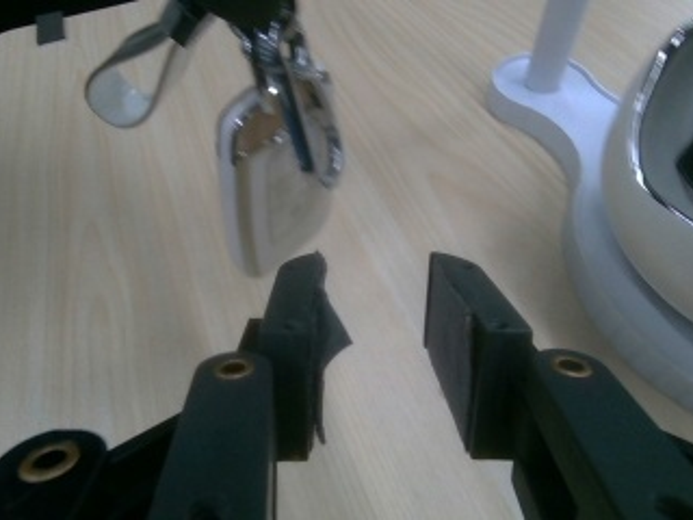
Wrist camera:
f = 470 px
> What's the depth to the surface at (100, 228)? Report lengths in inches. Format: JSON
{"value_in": 9.2}
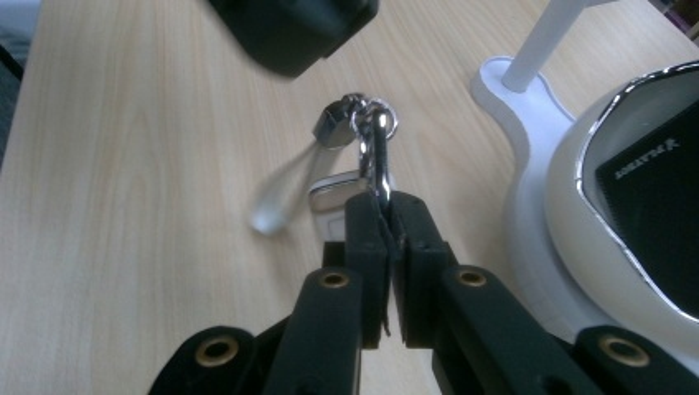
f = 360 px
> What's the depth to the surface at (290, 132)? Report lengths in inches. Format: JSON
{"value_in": 9.0}
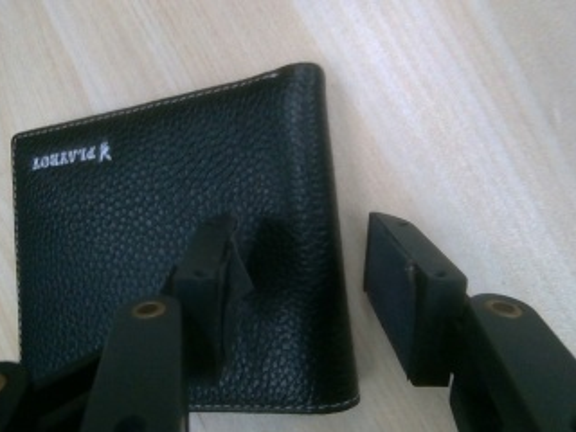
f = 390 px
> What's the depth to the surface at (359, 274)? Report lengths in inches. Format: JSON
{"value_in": 4.7}
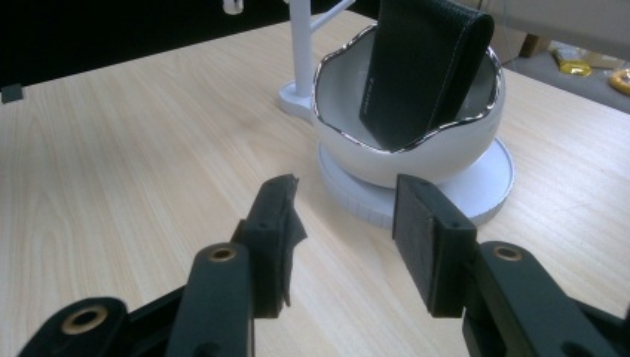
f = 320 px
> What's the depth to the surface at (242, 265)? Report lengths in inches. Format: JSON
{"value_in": 2.6}
